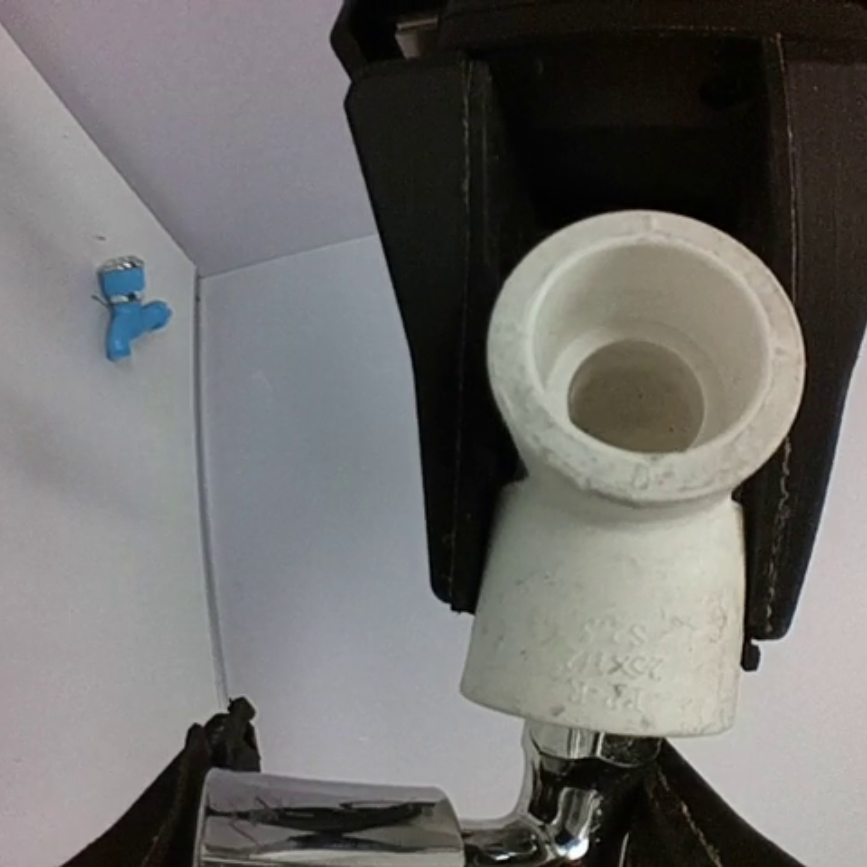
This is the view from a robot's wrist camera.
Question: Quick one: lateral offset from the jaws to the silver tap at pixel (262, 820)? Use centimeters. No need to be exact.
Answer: Left: 2 centimeters

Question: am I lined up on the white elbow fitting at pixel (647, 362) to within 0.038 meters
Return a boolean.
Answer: False

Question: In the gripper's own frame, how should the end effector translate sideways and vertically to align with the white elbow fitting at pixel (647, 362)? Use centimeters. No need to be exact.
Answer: Right: 3 centimeters, then up: 6 centimeters

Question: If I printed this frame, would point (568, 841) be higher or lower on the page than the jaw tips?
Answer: Lower

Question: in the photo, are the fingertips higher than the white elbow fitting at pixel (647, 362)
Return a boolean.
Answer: False

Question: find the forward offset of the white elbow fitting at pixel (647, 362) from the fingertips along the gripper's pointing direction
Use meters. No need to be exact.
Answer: 0.01 meters

